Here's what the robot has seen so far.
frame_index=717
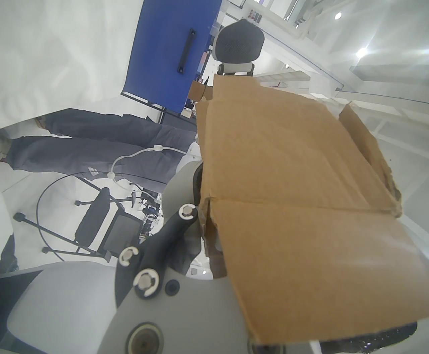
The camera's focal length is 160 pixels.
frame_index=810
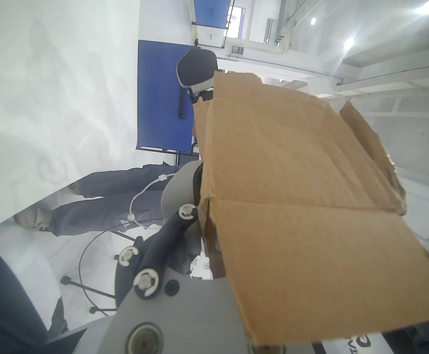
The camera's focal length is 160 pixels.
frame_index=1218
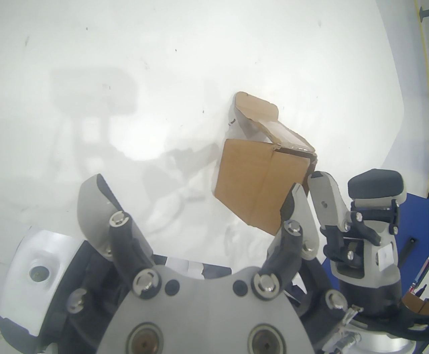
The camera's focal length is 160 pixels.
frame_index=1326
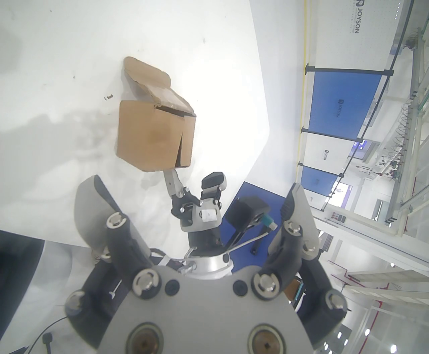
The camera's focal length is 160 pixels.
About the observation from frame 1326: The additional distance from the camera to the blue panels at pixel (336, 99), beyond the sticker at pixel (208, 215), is 2.43 metres.
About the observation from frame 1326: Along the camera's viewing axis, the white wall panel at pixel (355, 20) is 1.73 metres out.
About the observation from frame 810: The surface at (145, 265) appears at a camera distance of 0.06 metres.
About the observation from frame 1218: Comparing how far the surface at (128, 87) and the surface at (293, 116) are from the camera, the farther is the surface at (293, 116).
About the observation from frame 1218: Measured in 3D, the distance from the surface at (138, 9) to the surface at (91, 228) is 0.19 metres.
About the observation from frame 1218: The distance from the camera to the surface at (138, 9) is 0.14 metres.
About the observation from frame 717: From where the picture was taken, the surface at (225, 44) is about 0.17 metres away.
